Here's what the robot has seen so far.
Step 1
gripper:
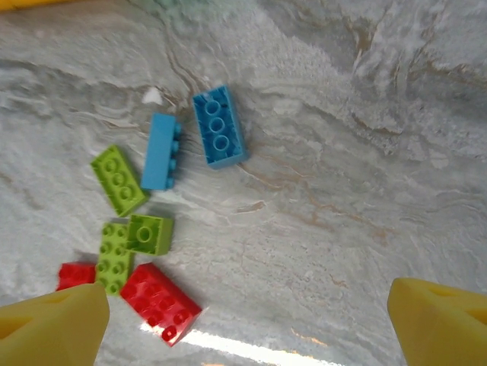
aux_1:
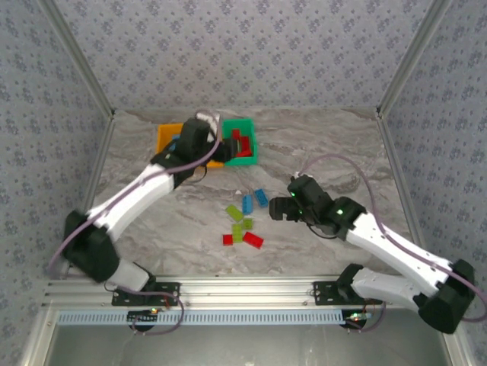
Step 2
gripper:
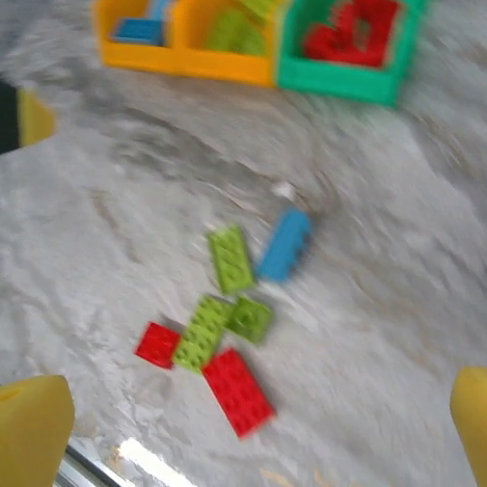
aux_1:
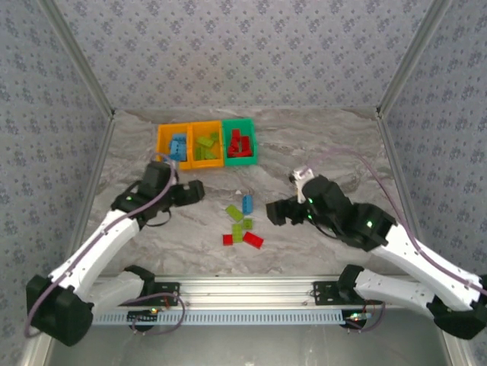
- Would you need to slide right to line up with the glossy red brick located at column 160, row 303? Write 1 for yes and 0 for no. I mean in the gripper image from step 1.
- 0
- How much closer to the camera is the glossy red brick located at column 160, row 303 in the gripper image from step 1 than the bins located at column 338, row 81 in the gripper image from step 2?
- 152 mm
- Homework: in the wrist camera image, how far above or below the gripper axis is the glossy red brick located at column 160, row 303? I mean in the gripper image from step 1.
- down by 115 mm
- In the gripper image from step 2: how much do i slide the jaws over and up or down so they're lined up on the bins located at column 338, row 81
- right by 79 mm / up by 43 mm
